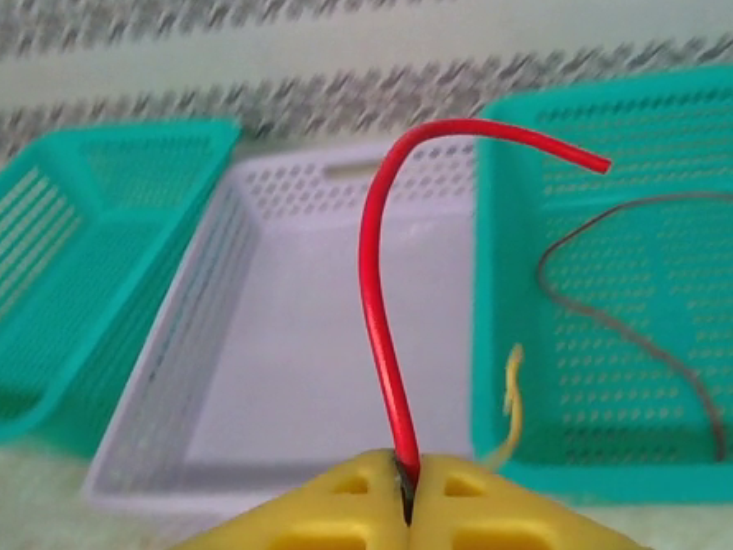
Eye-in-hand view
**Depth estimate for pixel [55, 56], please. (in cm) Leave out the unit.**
71

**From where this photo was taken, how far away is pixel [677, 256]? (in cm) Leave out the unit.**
50

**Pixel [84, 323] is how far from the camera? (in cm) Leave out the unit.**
64

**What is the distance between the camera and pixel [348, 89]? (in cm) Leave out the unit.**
66

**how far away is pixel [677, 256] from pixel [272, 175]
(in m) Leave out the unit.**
0.37

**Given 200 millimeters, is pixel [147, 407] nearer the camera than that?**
no

